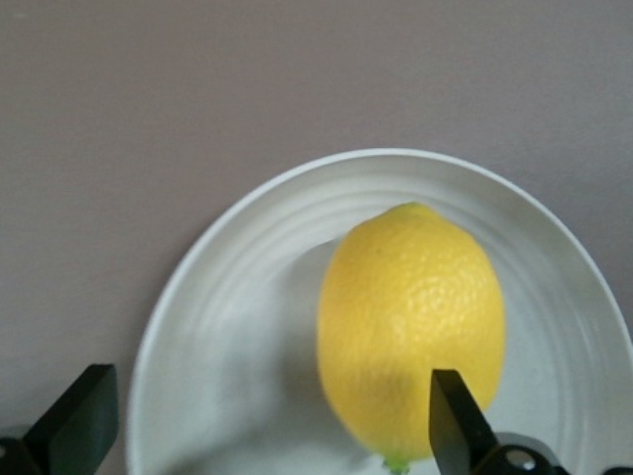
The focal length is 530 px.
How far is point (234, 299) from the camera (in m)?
0.20
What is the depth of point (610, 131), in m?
0.27
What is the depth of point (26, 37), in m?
0.22
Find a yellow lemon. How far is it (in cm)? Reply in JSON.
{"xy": [412, 323], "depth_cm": 15.9}
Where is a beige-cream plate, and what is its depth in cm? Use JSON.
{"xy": [221, 323], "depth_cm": 19.9}
